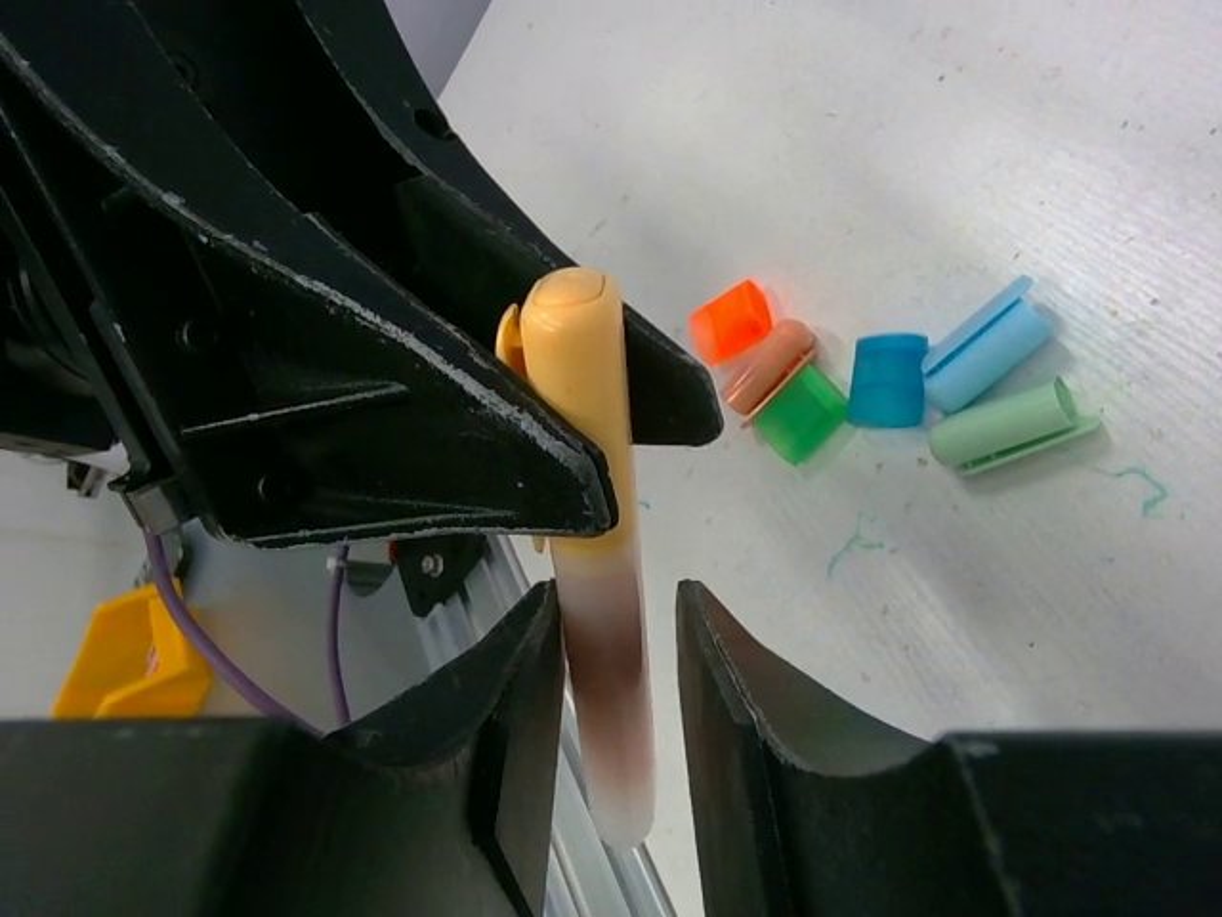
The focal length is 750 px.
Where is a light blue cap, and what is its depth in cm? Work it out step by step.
Pixel: (1007, 329)
Edges: (964, 322), (1007, 373)
Span in the image = sqrt((1007 - 964)**2 + (373 - 322)**2) = 67 px
True span ~ 2.1 cm
Distance = focal length * true span / span in the image = 750 * 2.1 / 67 = 23.5 cm
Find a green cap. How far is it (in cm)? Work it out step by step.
Pixel: (804, 411)
Edges: (772, 445), (833, 384)
Span in the image = sqrt((833 - 772)**2 + (445 - 384)**2) = 86 px
True span ~ 3.1 cm
Distance = focal length * true span / span in the image = 750 * 3.1 / 86 = 27.0 cm
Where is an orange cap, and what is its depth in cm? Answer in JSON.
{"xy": [736, 319], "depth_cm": 30.5}
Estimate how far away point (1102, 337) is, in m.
0.222
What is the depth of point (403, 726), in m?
0.076
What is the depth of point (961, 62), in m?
0.270
